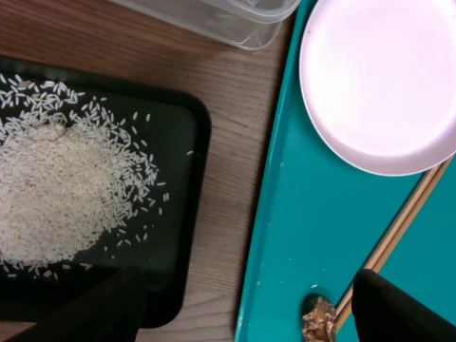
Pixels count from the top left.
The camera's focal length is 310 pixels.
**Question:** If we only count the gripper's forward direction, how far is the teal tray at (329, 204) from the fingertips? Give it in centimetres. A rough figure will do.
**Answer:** 18 cm

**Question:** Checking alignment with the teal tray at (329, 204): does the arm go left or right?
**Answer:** right

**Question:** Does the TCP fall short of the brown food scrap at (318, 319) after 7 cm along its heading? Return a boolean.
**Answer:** true

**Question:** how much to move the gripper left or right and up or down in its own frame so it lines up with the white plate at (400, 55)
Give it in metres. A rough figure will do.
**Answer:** right 0.14 m, then up 0.04 m

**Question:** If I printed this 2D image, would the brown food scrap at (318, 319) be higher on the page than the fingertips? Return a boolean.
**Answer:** false

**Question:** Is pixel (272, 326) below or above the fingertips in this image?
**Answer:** below

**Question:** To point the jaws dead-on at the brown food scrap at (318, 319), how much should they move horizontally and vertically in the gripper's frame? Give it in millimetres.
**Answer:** right 65 mm, then down 184 mm

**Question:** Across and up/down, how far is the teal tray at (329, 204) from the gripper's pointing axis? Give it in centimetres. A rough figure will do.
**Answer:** right 7 cm, then down 8 cm

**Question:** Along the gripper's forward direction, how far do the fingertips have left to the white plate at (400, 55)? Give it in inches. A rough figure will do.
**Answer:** 9 in

